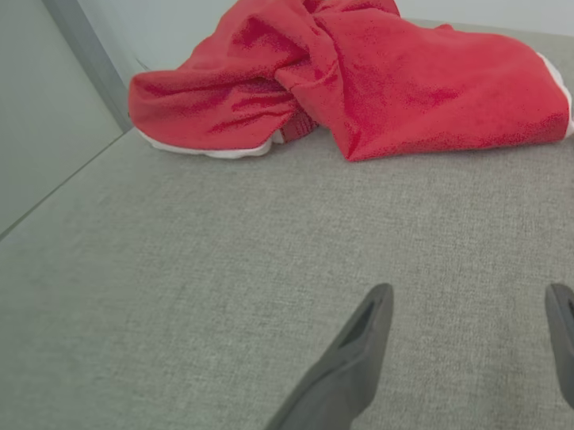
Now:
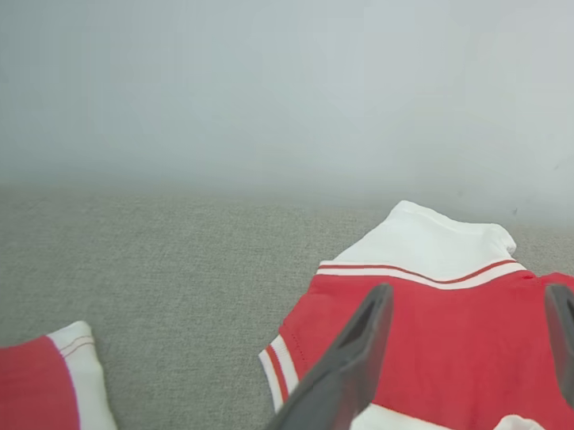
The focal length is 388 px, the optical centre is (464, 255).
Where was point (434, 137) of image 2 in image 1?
out of view
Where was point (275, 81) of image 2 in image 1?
out of view
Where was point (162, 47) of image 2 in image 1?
out of view
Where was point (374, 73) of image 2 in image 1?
out of view
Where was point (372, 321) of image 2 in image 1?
on the gripper
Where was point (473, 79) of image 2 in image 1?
out of view
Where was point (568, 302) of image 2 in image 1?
on the gripper
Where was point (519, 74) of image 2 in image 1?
out of view
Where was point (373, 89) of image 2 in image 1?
out of view
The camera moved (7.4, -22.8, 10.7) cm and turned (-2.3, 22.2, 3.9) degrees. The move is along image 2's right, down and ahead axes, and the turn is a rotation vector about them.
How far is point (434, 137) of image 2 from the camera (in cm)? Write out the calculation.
In image 1: out of view, so can't triangulate
Depth ~ 43.6 cm
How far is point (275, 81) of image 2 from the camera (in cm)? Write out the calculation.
In image 1: out of view, so can't triangulate
Depth ~ 36.0 cm
